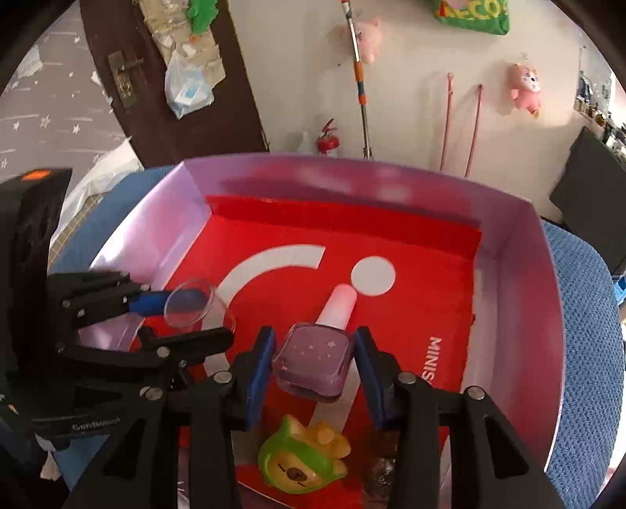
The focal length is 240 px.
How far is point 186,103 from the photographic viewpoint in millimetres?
652

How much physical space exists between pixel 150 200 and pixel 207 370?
16.8 cm

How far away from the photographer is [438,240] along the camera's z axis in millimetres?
163

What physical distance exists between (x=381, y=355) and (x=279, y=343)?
0.276 ft

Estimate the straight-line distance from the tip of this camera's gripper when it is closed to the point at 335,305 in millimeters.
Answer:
24

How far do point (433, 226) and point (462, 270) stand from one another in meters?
0.040

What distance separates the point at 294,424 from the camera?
0.102m

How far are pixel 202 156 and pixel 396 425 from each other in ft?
4.006

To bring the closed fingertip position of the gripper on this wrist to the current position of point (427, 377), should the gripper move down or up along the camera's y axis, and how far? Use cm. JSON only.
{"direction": "down", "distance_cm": 2.9}

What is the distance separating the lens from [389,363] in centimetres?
8.8

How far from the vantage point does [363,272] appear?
17.6cm

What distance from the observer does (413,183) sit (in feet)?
0.475

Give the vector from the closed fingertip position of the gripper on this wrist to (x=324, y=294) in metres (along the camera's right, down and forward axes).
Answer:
(0.007, -0.020, 0.045)

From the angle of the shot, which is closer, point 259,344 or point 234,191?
point 259,344

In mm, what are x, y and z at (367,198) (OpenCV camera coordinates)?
(40, -54, 170)

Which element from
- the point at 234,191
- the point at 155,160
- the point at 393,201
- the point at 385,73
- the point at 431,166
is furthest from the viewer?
the point at 431,166

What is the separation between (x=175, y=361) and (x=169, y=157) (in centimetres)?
101.5

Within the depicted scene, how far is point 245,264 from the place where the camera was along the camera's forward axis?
0.658 feet

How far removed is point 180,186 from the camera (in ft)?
0.709

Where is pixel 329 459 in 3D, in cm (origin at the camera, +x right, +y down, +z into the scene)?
(0.7, 8.8, 8.7)

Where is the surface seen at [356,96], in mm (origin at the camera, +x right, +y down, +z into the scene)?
(212, -874, 954)

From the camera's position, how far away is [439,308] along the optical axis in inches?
5.80

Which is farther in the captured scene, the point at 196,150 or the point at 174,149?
the point at 196,150

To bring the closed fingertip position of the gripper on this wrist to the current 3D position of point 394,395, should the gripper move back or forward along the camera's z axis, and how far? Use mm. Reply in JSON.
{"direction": "back", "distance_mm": 57}

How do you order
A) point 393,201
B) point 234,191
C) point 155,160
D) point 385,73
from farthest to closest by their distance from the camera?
1. point 385,73
2. point 155,160
3. point 234,191
4. point 393,201

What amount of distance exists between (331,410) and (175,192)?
0.244 metres

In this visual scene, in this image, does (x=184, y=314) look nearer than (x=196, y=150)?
Yes
